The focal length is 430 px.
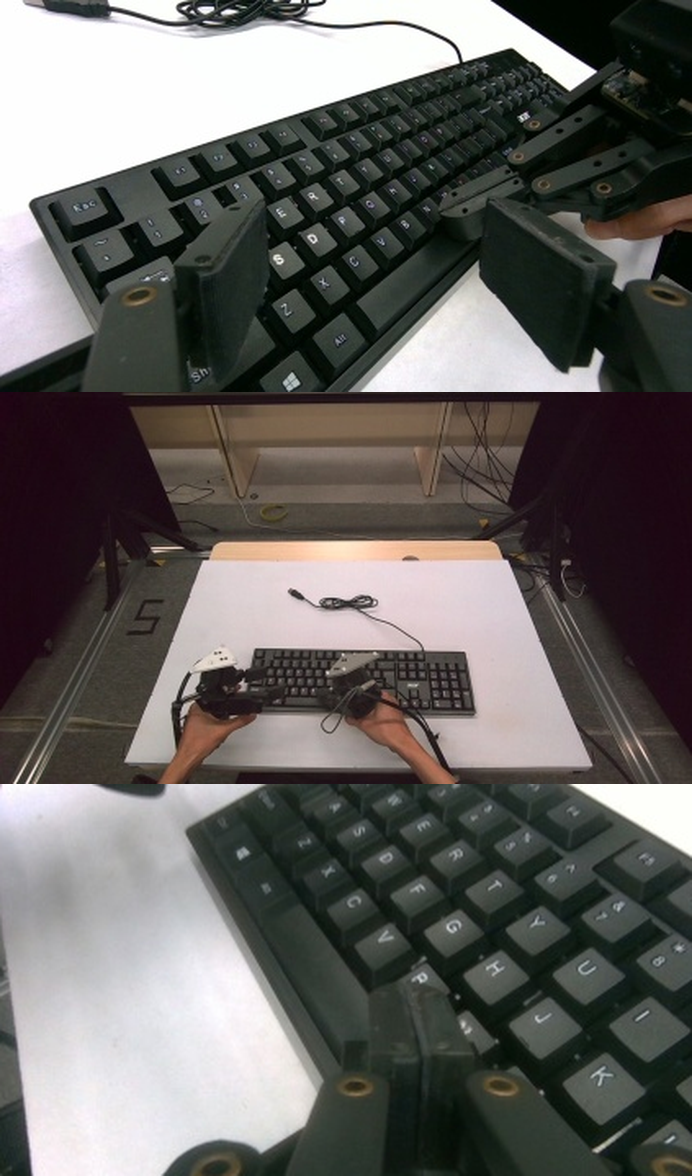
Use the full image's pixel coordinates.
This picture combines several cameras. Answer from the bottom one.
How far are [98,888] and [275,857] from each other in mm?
95

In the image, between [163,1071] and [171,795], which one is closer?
[163,1071]

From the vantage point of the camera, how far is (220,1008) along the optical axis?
155mm

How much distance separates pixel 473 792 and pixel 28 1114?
193mm

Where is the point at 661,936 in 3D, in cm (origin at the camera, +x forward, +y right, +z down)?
(11.2, 8.7, -1.2)

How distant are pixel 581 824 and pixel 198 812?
6.94 inches

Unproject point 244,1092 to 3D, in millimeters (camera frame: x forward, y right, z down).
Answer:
(136, -32, 36)

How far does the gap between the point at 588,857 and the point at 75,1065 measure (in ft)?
0.62

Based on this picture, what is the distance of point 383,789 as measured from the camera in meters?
0.17

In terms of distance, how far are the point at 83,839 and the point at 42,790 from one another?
0.07 m

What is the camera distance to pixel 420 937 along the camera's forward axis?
0.13 m

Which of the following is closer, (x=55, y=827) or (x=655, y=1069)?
(x=655, y=1069)

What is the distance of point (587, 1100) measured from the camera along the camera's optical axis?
0.09m

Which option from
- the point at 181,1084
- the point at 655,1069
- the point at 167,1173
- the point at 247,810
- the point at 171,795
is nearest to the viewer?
the point at 167,1173

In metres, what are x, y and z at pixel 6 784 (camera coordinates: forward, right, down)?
(0.273, -0.208, -0.120)

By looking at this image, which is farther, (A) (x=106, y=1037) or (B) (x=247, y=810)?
(B) (x=247, y=810)

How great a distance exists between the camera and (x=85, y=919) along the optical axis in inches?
7.69

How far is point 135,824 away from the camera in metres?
0.23

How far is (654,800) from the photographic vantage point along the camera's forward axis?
0.17 m

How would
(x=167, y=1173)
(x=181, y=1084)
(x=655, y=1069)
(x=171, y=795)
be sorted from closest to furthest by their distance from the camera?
(x=167, y=1173) < (x=655, y=1069) < (x=181, y=1084) < (x=171, y=795)

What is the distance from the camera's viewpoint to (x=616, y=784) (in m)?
0.17

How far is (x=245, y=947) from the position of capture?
0.17 meters

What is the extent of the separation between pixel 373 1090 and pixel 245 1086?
3.22 inches
